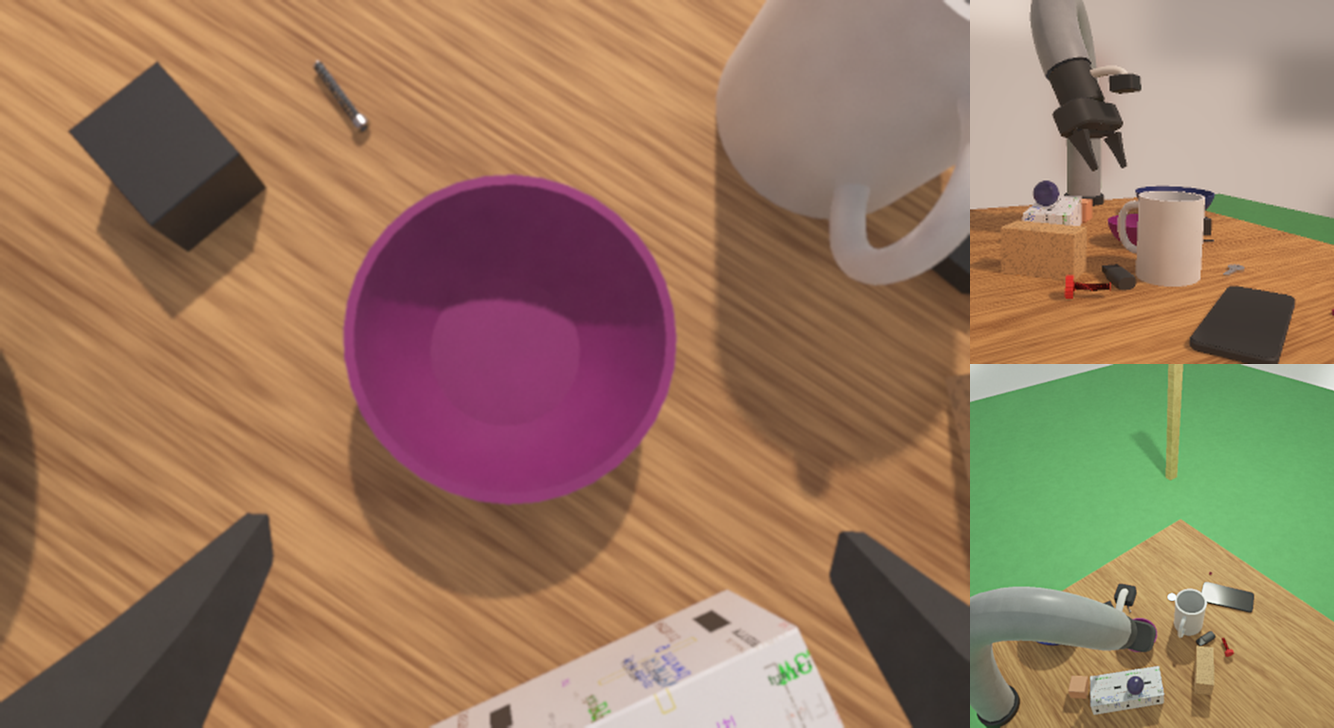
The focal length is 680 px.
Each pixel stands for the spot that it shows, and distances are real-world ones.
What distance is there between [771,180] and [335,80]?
0.513 ft

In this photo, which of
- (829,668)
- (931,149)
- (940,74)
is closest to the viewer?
(940,74)

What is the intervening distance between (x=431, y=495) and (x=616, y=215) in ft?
0.349

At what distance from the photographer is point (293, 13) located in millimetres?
245

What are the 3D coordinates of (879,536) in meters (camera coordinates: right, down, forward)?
(0.131, 0.058, 0.224)

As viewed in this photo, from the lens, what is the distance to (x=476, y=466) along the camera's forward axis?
206 mm

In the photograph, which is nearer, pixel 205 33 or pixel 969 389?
pixel 969 389

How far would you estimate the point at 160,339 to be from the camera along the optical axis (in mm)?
228

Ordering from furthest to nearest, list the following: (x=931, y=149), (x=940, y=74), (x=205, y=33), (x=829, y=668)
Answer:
(x=205, y=33) → (x=829, y=668) → (x=931, y=149) → (x=940, y=74)

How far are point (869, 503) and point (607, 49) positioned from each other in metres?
0.182

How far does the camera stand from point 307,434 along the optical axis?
22.5 cm

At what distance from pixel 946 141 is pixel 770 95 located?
0.161ft

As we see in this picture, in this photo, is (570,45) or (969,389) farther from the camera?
(570,45)

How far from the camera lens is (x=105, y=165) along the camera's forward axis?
0.207 meters

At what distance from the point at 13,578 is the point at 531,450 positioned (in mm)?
171

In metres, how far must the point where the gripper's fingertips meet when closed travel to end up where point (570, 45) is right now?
0.198

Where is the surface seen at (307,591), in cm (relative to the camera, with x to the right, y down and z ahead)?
(-5.7, 7.4, 21.9)

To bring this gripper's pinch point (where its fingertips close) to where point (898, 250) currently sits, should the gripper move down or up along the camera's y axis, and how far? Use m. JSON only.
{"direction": "up", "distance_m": 0.060}

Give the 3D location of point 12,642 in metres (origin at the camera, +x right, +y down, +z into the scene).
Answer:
(-0.150, 0.089, 0.215)

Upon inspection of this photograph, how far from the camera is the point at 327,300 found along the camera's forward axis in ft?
0.758

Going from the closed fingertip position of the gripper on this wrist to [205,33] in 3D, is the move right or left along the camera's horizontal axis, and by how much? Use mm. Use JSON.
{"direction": "left", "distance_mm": 111}

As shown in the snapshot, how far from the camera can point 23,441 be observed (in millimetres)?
223

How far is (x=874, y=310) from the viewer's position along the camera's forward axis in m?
0.234

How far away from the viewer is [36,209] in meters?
0.234

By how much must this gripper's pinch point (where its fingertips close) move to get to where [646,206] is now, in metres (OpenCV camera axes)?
(0.046, -0.085, 0.125)

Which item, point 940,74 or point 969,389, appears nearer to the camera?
point 940,74

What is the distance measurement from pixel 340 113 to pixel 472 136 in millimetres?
48
